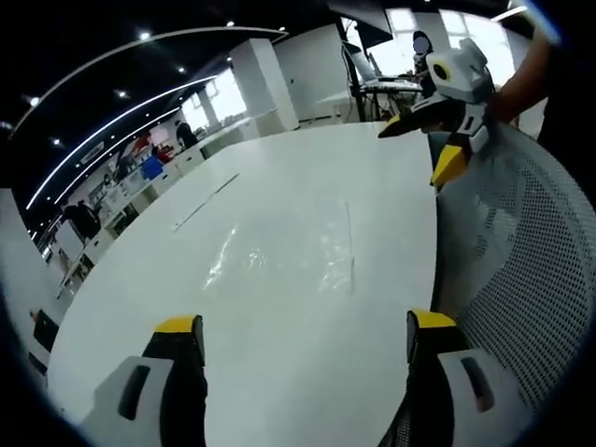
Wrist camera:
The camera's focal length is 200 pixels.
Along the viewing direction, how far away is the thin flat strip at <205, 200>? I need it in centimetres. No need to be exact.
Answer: about 57cm
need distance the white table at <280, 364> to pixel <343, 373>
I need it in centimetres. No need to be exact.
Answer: about 6cm
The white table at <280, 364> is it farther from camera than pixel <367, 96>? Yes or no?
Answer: no
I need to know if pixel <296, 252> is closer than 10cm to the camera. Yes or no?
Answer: no
